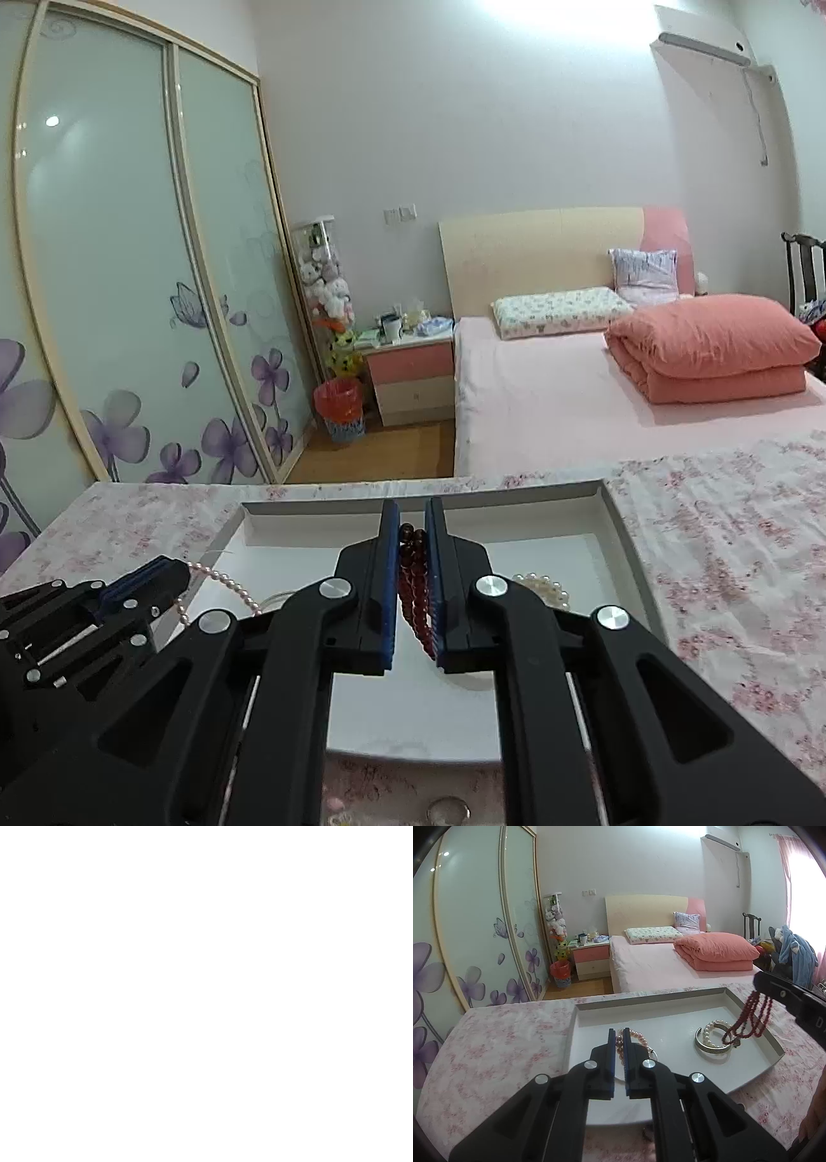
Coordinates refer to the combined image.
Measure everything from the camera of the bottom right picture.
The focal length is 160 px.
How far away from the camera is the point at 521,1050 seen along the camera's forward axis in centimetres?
23.2

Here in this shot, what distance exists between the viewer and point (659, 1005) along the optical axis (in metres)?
0.29

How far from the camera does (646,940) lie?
1669 millimetres

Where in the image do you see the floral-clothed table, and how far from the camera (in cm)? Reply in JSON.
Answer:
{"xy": [503, 1045], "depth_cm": 23.8}

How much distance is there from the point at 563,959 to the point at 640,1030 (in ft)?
6.27

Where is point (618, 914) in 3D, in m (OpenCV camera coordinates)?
(0.004, -1.034, 1.879)

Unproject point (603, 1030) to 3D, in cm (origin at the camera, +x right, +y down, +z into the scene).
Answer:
(-2.6, 6.2, 26.6)

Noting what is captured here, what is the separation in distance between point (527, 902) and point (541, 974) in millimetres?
914

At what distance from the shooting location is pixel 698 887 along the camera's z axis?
1763mm

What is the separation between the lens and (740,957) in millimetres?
994

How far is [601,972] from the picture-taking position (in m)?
1.98

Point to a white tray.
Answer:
(774, 1045)

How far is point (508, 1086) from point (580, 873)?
2.24 metres

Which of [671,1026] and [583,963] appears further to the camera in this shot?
[583,963]

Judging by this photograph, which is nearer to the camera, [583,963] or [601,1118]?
[601,1118]

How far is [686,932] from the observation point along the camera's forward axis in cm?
179.7

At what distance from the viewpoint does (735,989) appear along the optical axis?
0.34 meters

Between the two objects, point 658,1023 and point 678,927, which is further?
point 678,927

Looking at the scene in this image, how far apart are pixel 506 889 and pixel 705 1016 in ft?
5.26
